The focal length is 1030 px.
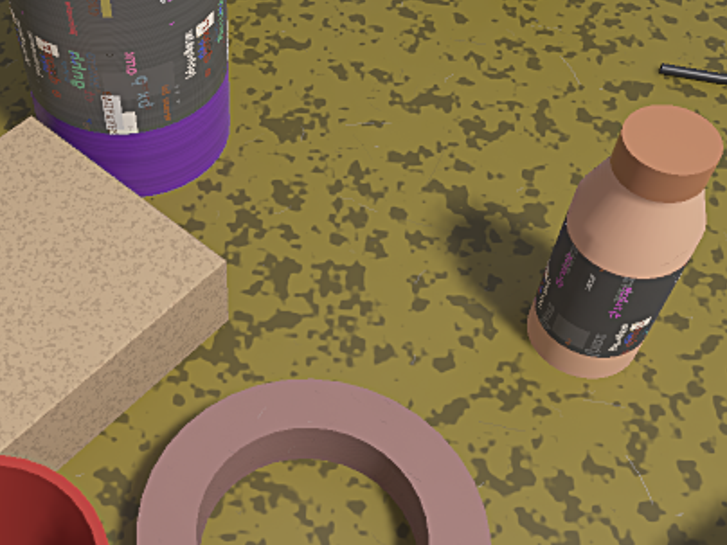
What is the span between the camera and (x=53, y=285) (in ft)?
1.203

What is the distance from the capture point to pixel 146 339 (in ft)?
1.196

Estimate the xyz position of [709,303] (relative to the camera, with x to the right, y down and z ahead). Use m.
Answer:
(0.137, 0.012, 0.438)

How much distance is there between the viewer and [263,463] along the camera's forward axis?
374 millimetres

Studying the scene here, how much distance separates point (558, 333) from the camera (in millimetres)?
399

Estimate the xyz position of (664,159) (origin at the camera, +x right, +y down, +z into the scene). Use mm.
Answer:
(90, -34, 332)

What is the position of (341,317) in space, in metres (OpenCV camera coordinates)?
(-0.010, 0.018, 0.419)

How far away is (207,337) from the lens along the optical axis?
40.6cm

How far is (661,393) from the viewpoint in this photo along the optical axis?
1.348 ft

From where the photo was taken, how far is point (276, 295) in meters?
0.422

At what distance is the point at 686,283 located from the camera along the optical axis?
444 millimetres

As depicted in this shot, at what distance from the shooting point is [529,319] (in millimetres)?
419
